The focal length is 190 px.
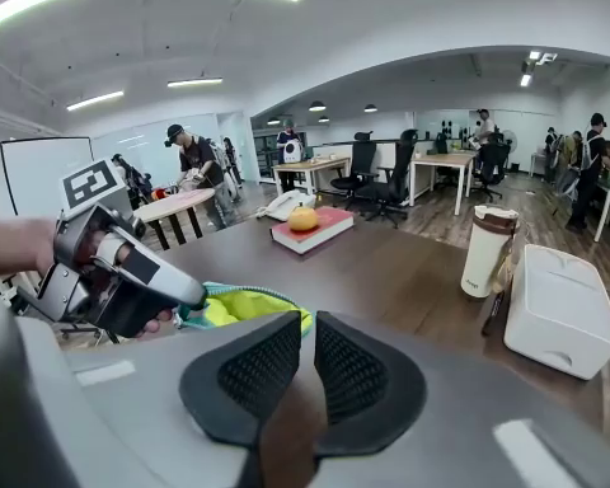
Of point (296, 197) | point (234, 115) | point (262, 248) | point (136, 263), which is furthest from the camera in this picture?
point (234, 115)

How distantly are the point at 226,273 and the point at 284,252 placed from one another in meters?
0.189

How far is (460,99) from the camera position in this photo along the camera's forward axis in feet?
10.338

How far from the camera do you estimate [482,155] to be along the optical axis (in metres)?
2.361

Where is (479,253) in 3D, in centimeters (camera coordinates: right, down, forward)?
(32.6, 2.7, 28.3)

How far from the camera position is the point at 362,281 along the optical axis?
0.448 meters

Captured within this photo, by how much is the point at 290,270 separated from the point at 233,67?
17.855ft

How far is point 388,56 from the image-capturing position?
5.758ft

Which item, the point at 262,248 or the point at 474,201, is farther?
the point at 474,201

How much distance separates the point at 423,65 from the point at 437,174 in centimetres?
300.1

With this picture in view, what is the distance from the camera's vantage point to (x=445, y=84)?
3118 mm

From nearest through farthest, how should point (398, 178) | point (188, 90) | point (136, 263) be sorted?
point (136, 263) < point (398, 178) < point (188, 90)

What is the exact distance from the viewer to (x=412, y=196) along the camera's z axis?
2.630 metres

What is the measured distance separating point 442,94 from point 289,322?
6.101 metres

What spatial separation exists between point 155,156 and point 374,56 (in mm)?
5172

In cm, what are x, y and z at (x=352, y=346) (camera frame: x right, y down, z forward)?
(2.0, 4.5, 7.8)

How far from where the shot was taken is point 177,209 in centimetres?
143.2

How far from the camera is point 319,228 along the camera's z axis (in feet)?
2.059

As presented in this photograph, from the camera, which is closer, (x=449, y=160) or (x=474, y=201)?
(x=449, y=160)

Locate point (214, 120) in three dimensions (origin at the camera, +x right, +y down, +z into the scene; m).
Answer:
(-2.543, -3.329, 4.326)

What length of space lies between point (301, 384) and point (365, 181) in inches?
107.53

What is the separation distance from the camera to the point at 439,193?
10.073 feet

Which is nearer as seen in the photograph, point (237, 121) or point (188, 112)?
point (188, 112)
